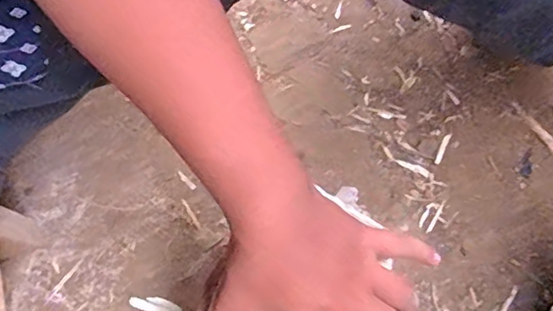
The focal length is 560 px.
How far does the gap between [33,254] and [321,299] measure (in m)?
0.338

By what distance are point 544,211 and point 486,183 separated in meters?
0.063

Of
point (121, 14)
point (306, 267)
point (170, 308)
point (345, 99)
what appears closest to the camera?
point (121, 14)

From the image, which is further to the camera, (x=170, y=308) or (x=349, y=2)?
(x=349, y=2)

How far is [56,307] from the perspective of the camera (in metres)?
0.556

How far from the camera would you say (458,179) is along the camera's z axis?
586mm

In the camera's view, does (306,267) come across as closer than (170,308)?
Yes

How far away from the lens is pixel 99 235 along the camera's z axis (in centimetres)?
56.9

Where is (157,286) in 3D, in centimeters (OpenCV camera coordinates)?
(-11.6, 12.8, 55.3)

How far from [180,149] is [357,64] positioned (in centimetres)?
33.4

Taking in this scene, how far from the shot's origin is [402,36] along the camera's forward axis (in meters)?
0.620

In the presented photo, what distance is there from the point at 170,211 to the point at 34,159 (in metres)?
0.156

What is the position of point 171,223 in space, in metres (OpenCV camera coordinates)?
(-0.105, 0.069, 0.568)

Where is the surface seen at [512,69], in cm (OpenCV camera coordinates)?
(25.4, -9.3, 60.3)

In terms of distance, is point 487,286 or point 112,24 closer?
point 112,24

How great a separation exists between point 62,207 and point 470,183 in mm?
422

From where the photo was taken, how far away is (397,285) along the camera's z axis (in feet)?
1.326

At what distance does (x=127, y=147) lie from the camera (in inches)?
23.28

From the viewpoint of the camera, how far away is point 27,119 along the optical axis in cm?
39.0

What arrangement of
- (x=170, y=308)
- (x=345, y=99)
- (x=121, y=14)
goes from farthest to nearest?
1. (x=345, y=99)
2. (x=170, y=308)
3. (x=121, y=14)

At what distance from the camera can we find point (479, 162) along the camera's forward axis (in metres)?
0.589

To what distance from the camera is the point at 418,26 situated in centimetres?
62.1

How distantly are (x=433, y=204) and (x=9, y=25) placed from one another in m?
0.423
